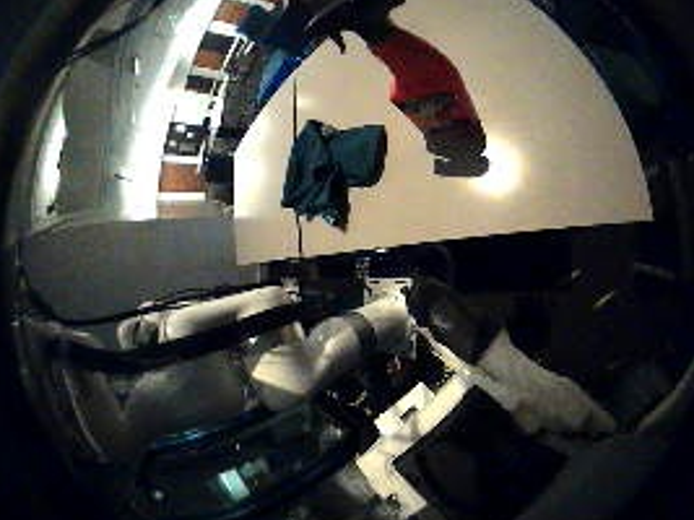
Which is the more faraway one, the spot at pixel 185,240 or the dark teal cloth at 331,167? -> the spot at pixel 185,240
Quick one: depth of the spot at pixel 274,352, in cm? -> 25.3cm
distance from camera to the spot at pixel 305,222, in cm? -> 61.8cm
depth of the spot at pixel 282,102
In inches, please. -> 28.5in
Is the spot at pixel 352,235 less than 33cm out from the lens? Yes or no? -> no
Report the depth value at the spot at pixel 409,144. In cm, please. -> 34.4cm
